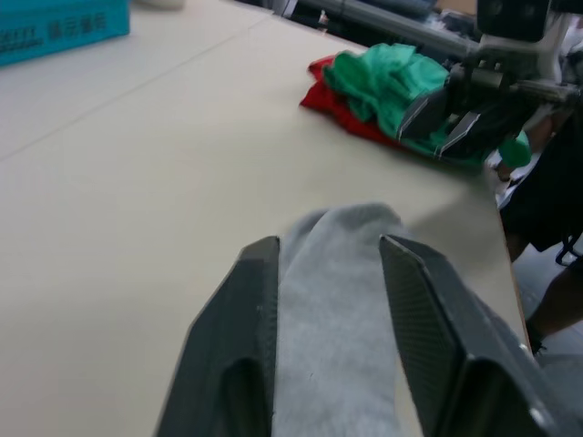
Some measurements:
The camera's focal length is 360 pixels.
Estimate depth: the point at (x=68, y=124).
Roughly 11.8 in
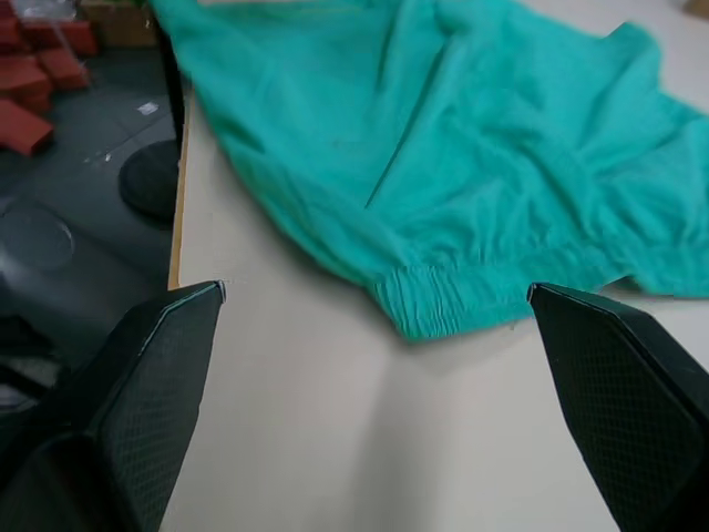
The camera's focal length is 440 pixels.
Estimate depth: the point at (x=614, y=118).
Roughly 11.3 in
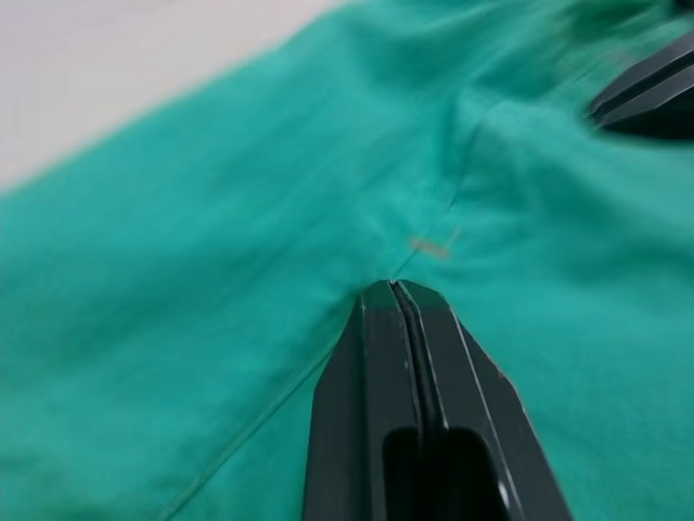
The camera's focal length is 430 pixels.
Estimate depth: the point at (x=449, y=113).
Roughly 5.0 in
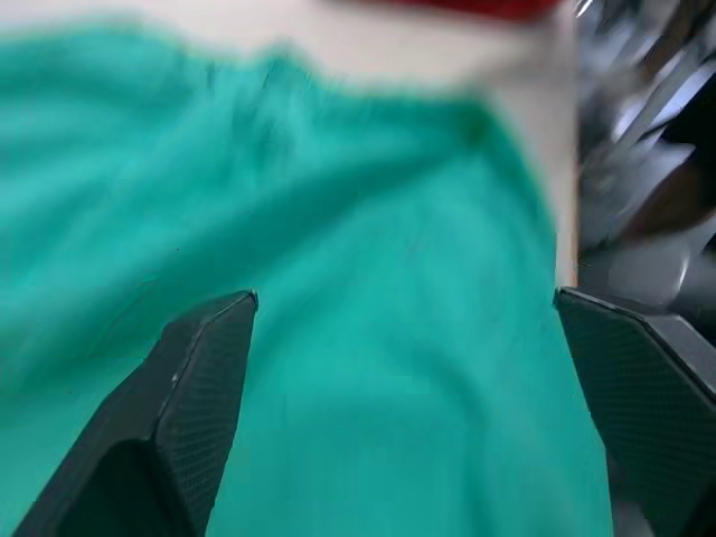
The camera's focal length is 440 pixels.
Estimate depth: the point at (x=570, y=321).
Roughly 3.7 in
